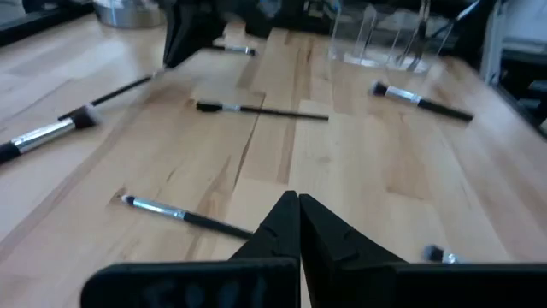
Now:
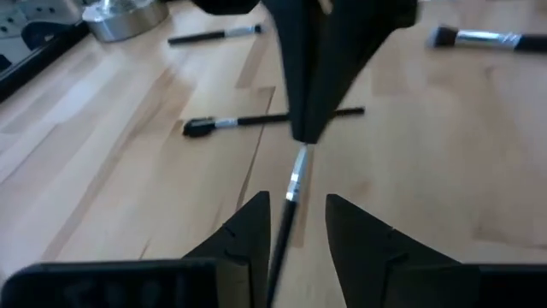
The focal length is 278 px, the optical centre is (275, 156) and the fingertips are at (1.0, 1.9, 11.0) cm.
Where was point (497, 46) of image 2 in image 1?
[407, 101]
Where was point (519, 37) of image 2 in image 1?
[420, 98]
